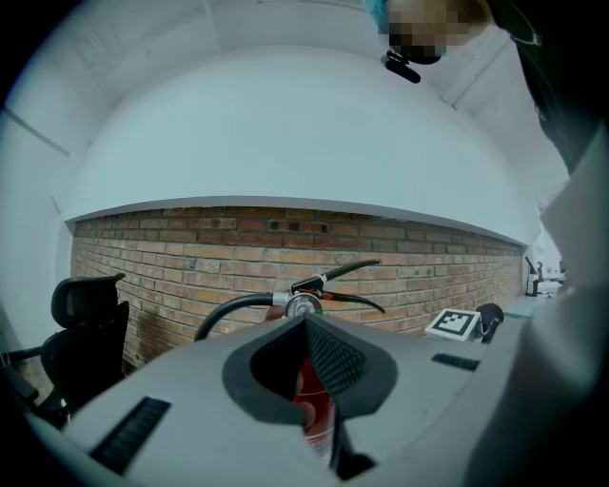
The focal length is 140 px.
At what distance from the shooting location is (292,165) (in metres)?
0.426

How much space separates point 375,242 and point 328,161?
369 millimetres

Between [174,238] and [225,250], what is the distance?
27.1 cm

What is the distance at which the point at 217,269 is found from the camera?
20.07 inches

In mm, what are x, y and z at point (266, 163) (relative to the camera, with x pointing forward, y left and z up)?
(422, 119, 263)

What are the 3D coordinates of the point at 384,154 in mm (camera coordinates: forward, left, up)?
(458, -312, 346)

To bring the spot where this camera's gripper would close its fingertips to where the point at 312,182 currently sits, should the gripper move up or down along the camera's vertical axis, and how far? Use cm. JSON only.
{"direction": "up", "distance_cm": 24.6}

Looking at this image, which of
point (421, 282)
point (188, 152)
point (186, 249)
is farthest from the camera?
point (421, 282)

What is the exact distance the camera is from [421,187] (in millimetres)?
455

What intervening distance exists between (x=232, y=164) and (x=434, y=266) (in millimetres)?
983

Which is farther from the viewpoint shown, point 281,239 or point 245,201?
point 281,239

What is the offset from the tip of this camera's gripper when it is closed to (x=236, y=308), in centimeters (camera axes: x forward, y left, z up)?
(3.3, 8.2, -1.8)

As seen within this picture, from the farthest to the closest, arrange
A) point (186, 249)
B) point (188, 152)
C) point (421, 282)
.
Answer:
point (421, 282) → point (186, 249) → point (188, 152)

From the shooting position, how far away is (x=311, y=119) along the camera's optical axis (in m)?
0.455

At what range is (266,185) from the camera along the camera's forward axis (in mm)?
415

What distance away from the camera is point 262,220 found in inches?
21.63

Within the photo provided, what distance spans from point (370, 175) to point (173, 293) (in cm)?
91.0

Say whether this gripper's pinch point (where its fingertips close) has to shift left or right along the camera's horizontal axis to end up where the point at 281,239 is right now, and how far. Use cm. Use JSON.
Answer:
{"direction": "left", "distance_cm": 9.4}

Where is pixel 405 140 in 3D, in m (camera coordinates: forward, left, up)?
(0.480, -0.459, 0.468)

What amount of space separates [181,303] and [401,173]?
103.1 cm

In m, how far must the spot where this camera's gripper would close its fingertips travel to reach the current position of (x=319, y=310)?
0.032

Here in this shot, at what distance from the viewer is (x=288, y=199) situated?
1.429 ft

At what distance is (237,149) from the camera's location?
0.422 m

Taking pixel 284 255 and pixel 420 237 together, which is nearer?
pixel 284 255

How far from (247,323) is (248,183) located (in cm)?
50.1

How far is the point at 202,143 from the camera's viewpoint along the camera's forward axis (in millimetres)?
419
